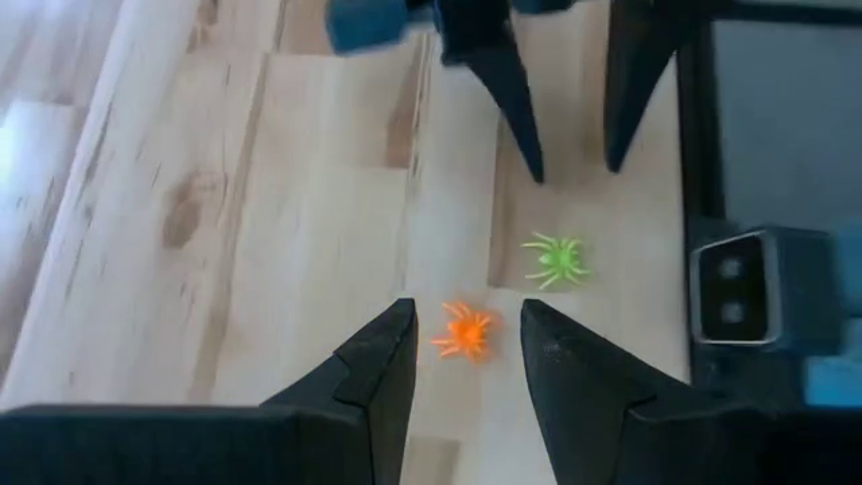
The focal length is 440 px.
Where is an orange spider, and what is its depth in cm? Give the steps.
Position in the image: (465, 341)
Opposite edges: (459, 352), (467, 306)
Apparent size = √((467 − 459)² + (352 − 306)²) = 47 px
Actual size ≈ 2.2 cm
Distance = focal length × actual size ÷ apparent size = 440 × 2.2 ÷ 47 = 20.6 cm
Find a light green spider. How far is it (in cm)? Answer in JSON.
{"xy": [560, 253], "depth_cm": 21.2}
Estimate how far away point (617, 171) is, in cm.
20.2
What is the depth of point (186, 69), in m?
0.24
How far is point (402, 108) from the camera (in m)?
0.23
